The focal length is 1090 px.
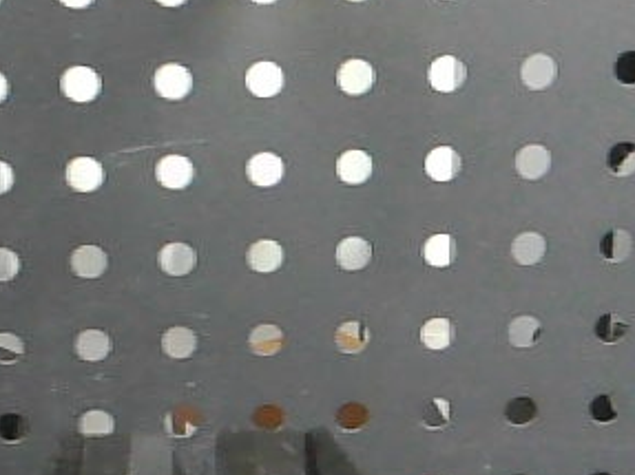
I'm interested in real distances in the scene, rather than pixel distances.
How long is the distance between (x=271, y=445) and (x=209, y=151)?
8.9 cm

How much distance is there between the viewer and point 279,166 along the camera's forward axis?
190 millimetres

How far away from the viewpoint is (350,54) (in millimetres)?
187

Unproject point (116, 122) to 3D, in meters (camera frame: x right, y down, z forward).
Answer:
(-0.034, -0.020, 0.185)

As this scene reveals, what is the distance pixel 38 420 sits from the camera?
0.195 meters

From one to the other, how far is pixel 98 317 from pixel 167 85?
0.142 feet

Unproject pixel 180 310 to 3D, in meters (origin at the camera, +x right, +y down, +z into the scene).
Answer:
(-0.024, 0.013, 0.194)

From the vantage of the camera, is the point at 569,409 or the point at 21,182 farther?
the point at 569,409

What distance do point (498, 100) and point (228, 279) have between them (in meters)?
0.056

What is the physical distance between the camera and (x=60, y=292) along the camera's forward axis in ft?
0.624

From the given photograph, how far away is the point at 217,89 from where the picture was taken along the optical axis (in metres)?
0.186

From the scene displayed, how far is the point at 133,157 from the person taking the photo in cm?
18.7

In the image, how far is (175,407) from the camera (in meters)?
0.199

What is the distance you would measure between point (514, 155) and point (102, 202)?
0.072 meters

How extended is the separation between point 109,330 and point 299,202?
1.61 inches

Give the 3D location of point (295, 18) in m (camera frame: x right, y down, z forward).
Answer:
(-0.004, -0.037, 0.184)

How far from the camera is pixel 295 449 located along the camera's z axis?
4.21 inches

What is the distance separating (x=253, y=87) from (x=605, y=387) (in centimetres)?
8.5

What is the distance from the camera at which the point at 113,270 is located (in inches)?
7.50

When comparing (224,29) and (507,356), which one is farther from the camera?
(507,356)
